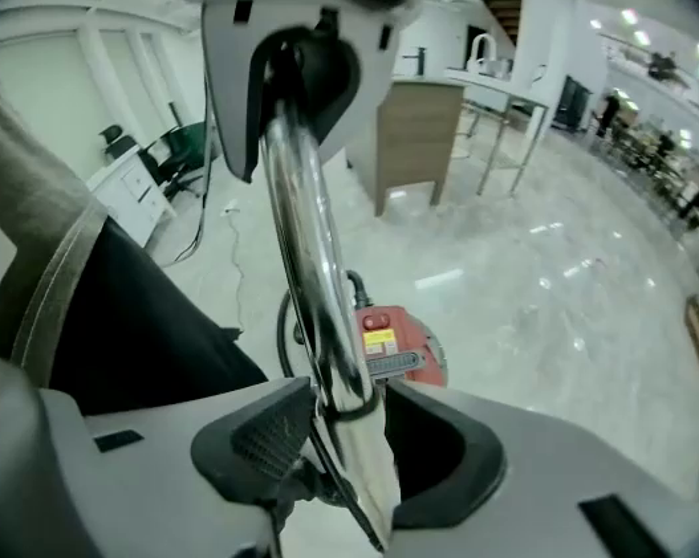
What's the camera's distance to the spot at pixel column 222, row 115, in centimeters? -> 7.4 centimeters
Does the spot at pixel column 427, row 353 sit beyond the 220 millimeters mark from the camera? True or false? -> true
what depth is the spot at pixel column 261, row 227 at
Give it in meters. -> 1.277 meters
